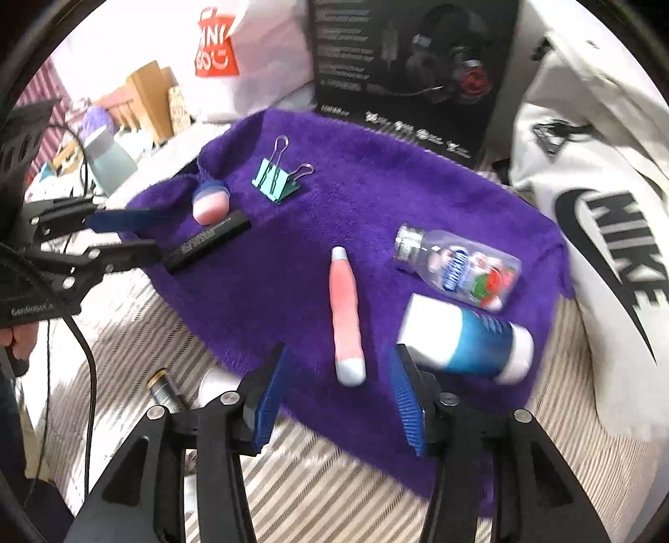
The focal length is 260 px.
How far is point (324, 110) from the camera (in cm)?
27.5
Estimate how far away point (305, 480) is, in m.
0.118
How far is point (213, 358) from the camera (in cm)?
15.5
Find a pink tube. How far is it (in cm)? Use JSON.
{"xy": [346, 311], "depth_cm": 15.0}
